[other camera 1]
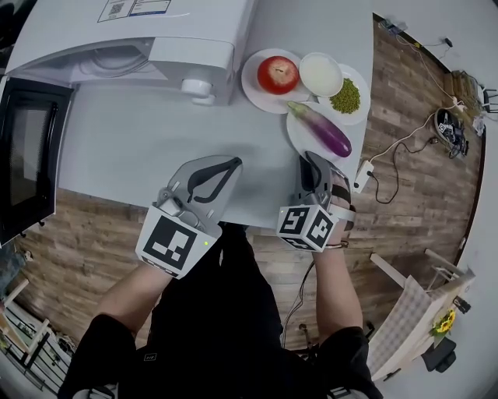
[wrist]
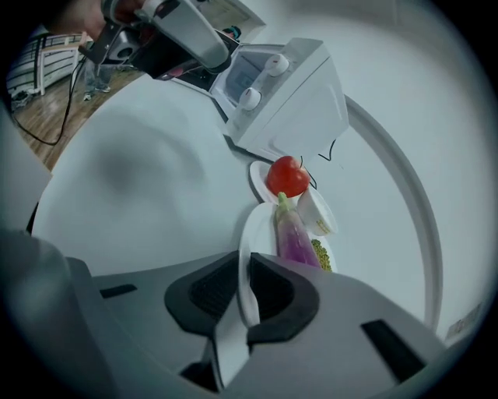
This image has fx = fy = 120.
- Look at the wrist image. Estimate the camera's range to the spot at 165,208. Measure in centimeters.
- 9.3 cm
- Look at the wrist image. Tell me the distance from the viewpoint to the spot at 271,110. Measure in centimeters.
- 17.1 cm
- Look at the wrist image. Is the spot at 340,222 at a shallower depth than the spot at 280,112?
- No
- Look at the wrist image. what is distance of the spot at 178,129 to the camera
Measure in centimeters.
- 16.7 cm
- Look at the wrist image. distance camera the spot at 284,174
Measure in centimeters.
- 19.3 cm
